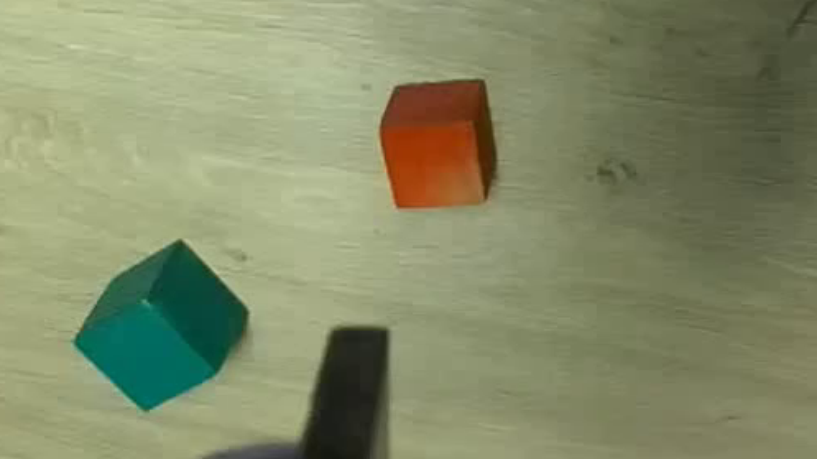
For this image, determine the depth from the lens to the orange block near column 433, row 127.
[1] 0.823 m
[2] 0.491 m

2

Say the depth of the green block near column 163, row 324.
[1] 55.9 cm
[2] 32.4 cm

1

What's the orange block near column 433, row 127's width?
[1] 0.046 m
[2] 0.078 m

1

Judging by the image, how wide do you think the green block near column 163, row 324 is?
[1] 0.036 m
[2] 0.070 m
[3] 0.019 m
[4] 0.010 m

2

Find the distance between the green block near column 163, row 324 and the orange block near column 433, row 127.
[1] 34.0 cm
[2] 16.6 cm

2

